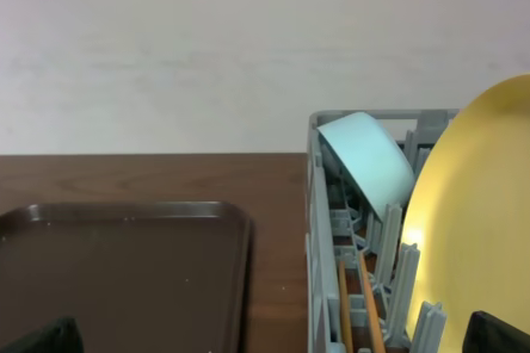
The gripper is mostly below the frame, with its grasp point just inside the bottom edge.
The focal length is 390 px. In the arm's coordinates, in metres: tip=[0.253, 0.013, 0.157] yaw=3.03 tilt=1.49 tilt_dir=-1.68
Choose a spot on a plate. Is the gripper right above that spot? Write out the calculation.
Plate: at (518, 221)
Going straight down, the gripper lands: below the image
Offset right in the image ≈ 0.149 m
Offset up in the image ≈ 0.131 m
Image right, in the arm's axes = (cos(yaw), sin(yaw)) = (cos(3.03), sin(3.03)) = (-0.994, 0.111)
Image up, in the arm's axes = (-sin(yaw), cos(yaw)) = (-0.111, -0.994)
Move = offset right × image right + offset up × image up = 0.149 × (-0.994, 0.111) + 0.131 × (-0.111, -0.994) = (-0.163, -0.114) m
Goal = tip + move = (0.253, 0.013) + (-0.163, -0.114) = (0.090, -0.101) m
Distance to move = √((-0.163)² + (-0.114)²) = 0.199 m
Lined up (within 0.02 m)? 0.199 ≥ 0.02, so no
